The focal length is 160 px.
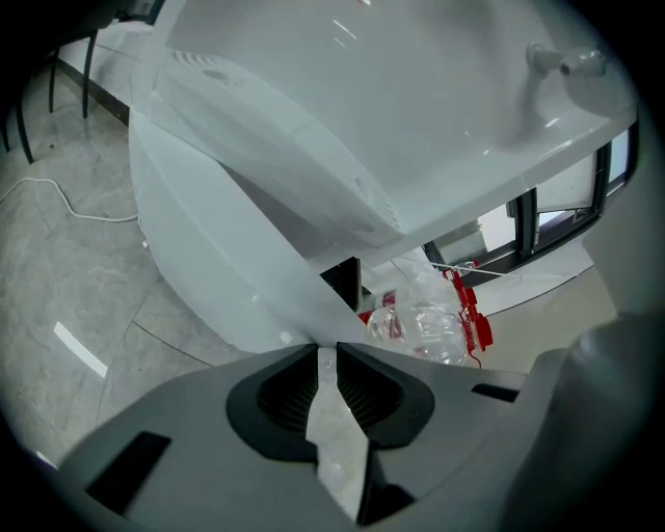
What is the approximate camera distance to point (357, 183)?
0.096 metres

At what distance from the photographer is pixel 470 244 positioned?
0.905 m

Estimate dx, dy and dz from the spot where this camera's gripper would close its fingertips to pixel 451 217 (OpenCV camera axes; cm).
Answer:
(9.6, -9.6, 0.3)

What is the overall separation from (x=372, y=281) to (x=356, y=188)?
633 millimetres

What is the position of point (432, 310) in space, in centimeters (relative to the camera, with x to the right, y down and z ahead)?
(24.0, 10.2, 32.8)

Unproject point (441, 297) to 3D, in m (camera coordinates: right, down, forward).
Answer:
(0.351, 0.098, 0.439)

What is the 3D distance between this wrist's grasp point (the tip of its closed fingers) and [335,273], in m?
0.412

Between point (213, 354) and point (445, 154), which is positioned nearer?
point (445, 154)

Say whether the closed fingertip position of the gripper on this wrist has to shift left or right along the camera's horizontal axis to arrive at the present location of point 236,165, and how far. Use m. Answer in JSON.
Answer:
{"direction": "left", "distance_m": 0.082}

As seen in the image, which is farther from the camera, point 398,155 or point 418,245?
point 418,245

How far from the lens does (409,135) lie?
3.53 inches

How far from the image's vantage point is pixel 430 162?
10.2 centimetres

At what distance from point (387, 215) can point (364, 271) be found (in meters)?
0.558

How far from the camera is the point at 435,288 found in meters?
0.479

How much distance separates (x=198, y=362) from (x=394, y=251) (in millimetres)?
501

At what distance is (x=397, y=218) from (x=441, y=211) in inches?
1.53

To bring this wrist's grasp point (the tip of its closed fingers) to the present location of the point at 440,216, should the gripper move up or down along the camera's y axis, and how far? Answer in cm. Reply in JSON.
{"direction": "up", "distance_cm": 9.7}

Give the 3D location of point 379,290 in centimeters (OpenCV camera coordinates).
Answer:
(22.8, 11.0, 71.5)

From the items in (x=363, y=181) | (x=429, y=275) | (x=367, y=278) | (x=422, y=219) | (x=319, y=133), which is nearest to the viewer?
(x=319, y=133)

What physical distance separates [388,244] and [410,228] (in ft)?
0.087

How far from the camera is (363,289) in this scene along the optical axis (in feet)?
2.460

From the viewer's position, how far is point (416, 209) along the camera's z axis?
0.414 feet

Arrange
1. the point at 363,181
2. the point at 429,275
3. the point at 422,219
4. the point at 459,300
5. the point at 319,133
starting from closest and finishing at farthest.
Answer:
1. the point at 319,133
2. the point at 363,181
3. the point at 422,219
4. the point at 459,300
5. the point at 429,275

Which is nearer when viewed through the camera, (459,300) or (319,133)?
(319,133)

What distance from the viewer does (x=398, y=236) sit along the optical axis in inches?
5.10

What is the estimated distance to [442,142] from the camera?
0.088 meters

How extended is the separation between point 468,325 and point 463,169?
1.131 ft
